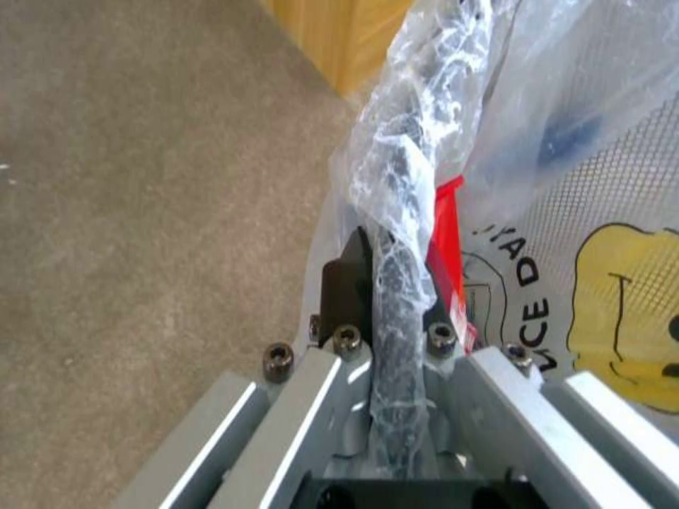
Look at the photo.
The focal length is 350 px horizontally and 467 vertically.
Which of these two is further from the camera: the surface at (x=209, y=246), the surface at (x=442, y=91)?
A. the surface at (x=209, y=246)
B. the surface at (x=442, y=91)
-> A.
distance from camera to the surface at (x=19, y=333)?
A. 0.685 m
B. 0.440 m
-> B.
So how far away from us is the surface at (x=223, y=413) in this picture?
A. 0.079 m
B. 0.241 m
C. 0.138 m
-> A.
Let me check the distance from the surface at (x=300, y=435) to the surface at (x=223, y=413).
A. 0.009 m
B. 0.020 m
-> B.
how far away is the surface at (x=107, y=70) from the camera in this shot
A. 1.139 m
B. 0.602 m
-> B.
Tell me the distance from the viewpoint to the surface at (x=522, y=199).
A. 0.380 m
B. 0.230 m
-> B.
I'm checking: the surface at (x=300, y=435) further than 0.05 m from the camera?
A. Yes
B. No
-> A.
